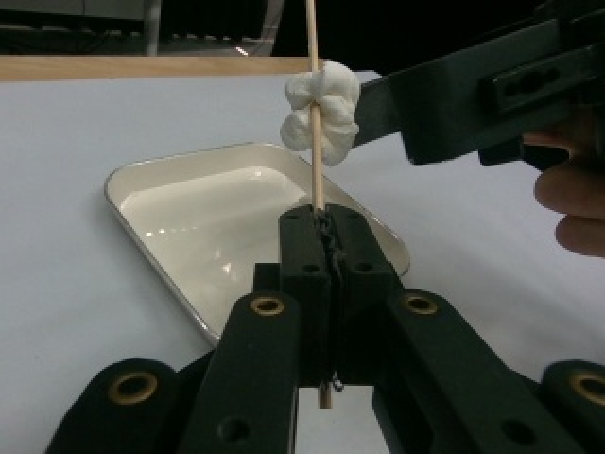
> Under 20 centimeters from the camera, point column 494, row 48?
yep
> Checking: how far is point column 454, row 120 from my camera right now?
approx. 10.5 centimeters
> Looking at this photo, would you say point column 186, row 72 is nearer to the camera than point column 517, row 227?
nope
